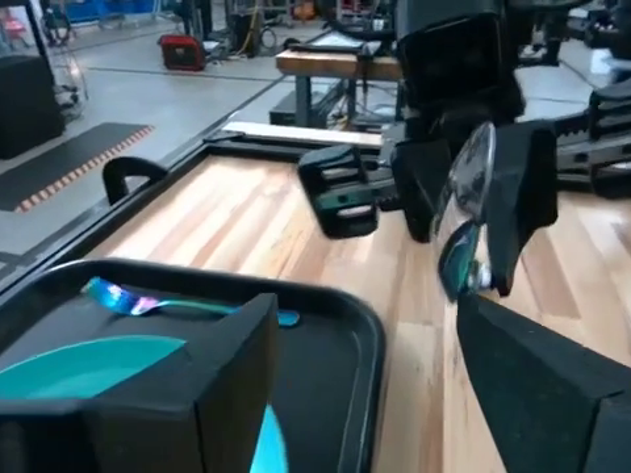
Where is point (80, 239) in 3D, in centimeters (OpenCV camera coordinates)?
(-27.2, 0.4, 50.3)

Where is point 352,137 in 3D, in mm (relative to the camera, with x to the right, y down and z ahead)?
(74, -193, 831)

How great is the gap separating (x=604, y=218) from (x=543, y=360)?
631 millimetres

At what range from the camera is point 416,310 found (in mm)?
421

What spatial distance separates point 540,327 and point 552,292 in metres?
0.42

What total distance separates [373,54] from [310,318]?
149.6 centimetres

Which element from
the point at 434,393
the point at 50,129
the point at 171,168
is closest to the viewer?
the point at 434,393

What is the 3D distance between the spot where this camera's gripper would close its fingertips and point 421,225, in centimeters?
12.7

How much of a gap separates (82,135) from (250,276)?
11.358ft

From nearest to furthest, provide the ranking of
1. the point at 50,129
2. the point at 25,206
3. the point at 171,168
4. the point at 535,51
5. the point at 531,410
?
the point at 531,410, the point at 171,168, the point at 535,51, the point at 25,206, the point at 50,129

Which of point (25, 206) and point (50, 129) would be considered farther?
point (50, 129)

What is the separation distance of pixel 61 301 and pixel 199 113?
3674 millimetres

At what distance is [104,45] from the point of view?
5816mm

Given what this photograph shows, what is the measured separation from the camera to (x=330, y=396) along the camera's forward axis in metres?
0.34

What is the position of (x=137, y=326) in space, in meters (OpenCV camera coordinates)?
(-0.166, 0.084, 0.403)

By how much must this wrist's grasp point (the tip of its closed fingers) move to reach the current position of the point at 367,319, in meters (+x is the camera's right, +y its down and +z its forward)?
(0.032, 0.055, 0.273)

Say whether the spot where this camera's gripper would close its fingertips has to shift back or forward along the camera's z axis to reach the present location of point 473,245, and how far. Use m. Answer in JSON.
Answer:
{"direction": "forward", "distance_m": 0.053}

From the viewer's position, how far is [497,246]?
6.50 inches

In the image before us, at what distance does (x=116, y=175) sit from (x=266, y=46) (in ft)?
18.50

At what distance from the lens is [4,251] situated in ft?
6.60

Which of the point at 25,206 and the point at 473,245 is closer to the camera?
the point at 473,245

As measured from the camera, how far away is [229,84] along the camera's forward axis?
4695 millimetres

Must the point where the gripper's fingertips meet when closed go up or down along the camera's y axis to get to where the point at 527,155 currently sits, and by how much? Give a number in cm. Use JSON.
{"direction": "up", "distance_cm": 5.6}

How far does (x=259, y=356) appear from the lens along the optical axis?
0.09 metres

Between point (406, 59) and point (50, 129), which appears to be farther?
point (50, 129)

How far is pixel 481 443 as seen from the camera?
0.30 meters

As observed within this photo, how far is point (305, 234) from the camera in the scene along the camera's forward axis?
21.42 inches
